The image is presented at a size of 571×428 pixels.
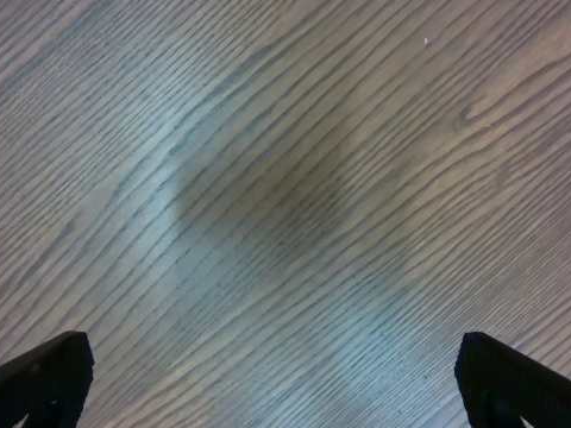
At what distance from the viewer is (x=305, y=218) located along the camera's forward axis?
26.5 centimetres

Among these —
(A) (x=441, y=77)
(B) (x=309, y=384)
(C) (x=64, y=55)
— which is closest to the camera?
(C) (x=64, y=55)

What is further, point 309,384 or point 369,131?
point 309,384

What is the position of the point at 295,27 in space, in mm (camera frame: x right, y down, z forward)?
(6, -118, 243)

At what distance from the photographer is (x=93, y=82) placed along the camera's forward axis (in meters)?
0.233

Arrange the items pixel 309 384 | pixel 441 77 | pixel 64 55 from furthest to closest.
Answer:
pixel 309 384, pixel 441 77, pixel 64 55

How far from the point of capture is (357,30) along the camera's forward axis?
0.816 feet

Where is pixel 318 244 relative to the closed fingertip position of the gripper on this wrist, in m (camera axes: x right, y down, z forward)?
(0.027, -0.013, 0.175)

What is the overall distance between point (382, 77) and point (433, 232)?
0.113 m

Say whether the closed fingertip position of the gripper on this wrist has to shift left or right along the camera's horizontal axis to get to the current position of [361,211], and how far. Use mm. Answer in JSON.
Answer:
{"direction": "right", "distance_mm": 56}

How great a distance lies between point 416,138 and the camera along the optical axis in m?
0.266

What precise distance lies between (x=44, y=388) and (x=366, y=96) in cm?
23.7

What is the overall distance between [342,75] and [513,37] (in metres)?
0.120

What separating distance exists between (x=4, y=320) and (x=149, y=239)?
113mm

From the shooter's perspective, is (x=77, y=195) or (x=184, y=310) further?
(x=184, y=310)

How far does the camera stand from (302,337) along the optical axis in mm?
280

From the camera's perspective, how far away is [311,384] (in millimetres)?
287

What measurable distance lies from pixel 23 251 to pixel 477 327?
327 mm

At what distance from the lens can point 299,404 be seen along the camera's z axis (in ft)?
0.946

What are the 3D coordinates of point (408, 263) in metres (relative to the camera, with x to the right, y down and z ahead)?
(0.088, 0.035, 0.281)

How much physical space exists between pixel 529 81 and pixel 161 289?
29.0 cm

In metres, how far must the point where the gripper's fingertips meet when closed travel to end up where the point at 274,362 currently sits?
0.199

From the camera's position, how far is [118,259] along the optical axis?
253mm

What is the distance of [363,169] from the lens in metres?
0.265

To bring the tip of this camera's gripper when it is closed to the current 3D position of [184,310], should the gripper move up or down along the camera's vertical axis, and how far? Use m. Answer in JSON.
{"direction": "down", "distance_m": 0.033}

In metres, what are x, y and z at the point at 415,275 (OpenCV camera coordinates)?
(0.094, 0.044, 0.283)
